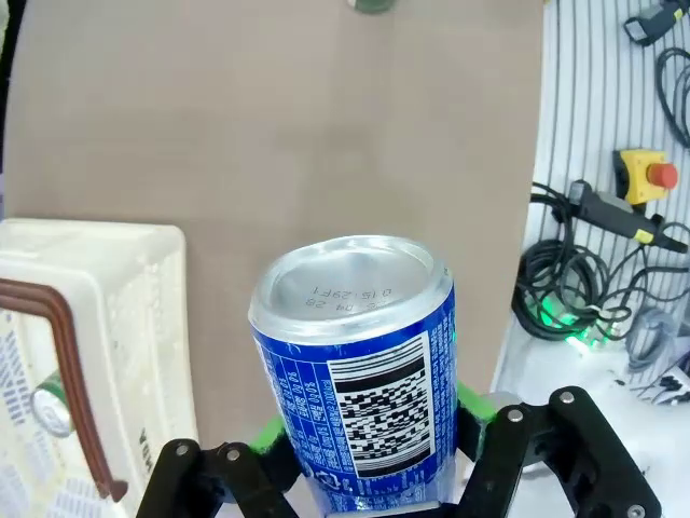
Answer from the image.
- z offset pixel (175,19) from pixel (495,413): 19.8 cm
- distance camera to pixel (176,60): 31.6 cm
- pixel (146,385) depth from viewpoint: 27.2 cm
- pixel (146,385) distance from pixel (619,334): 61.6 cm
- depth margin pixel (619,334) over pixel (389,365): 40.4 cm
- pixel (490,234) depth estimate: 37.4 cm
